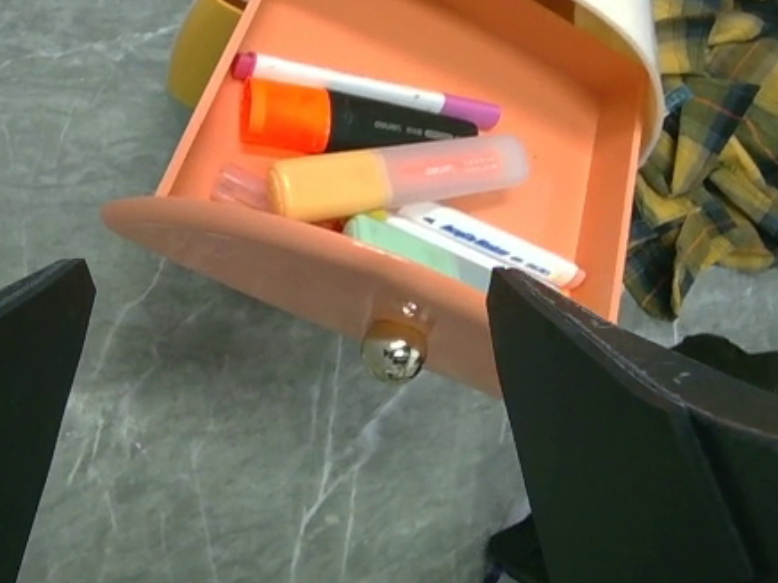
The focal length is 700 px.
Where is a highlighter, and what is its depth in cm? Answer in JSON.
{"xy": [314, 188], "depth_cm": 24.7}
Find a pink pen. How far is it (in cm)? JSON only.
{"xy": [248, 66], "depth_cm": 27.0}
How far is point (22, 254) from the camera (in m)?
0.390
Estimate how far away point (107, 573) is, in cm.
34.8
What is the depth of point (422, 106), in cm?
29.8
